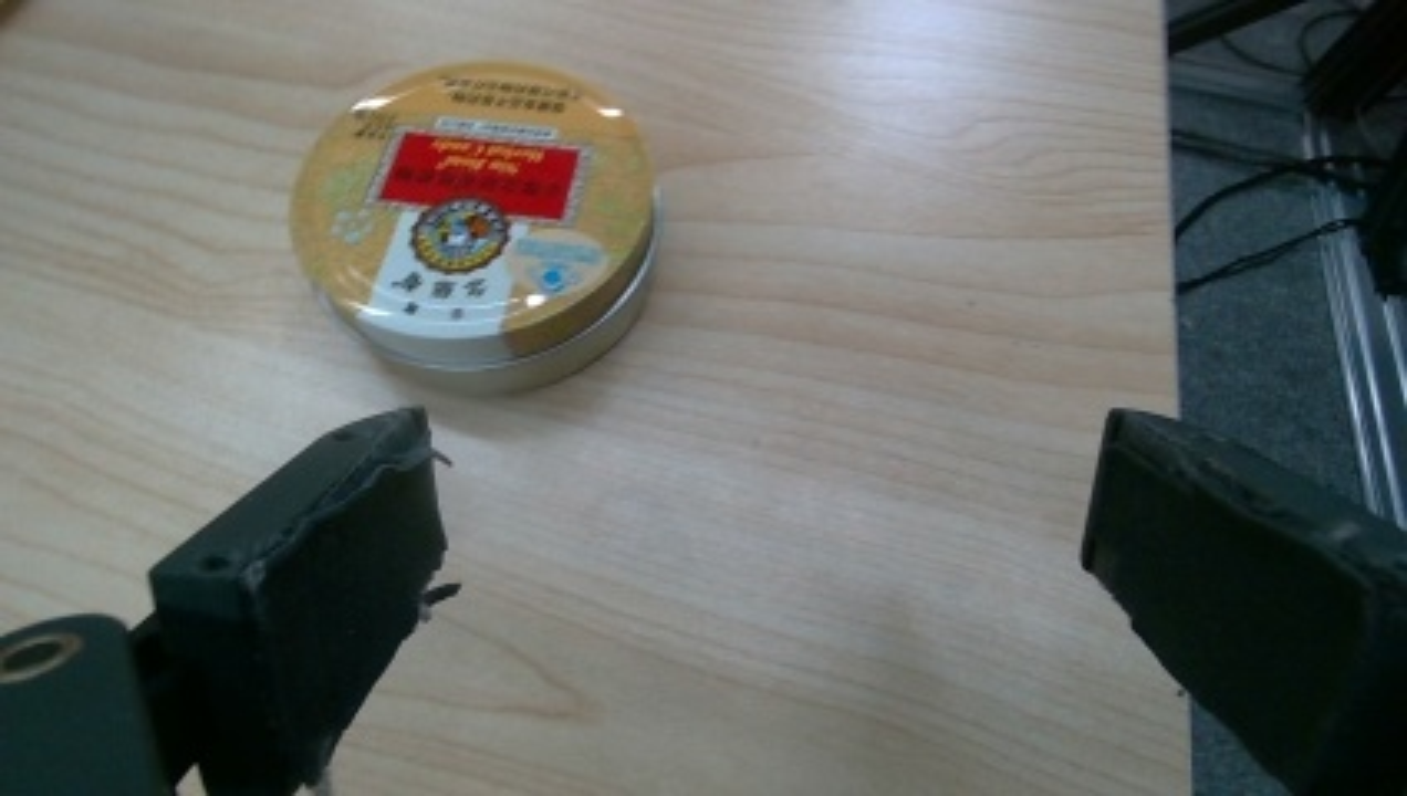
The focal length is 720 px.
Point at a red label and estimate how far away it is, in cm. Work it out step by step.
Pixel: (446, 167)
Edges: (389, 165), (571, 185)
Span in pixels = √((571 - 389)² + (185 - 165)²) = 183 px
Actual span ≈ 3.6 cm
Depth = focal length · actual span / span in pixels = 720 · 3.6 / 183 = 14.2 cm
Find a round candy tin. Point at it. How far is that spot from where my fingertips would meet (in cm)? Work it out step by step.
Where the fingertips would meet: pixel (759, 439), depth ≈ 11.2 cm
Round candy tin: pixel (476, 220), depth ≈ 13.6 cm
Forward = object depth - fingertip depth = 13.6 - 11.2 = 2.4 cm
Right of the fingertips ≈ -5.2 cm
Down from the fingertips ≈ -4.0 cm
Total distance = √(forward² + right² + down²) = √(2.4² + (-5.2)² + (-4.0)²) = 7.0 cm
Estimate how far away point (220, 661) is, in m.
0.06
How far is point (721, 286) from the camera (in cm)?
16.0
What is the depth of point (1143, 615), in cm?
8.1
